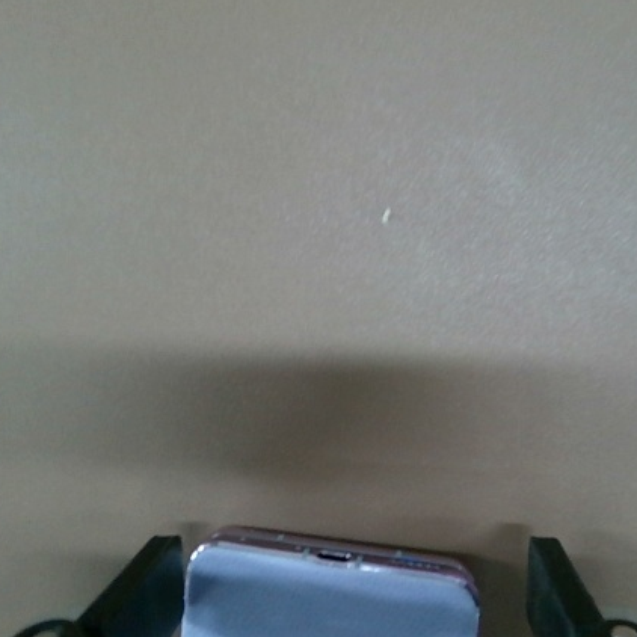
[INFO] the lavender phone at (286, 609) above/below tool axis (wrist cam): Down 0.5 centimetres
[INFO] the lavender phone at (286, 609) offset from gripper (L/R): Left 1.6 centimetres
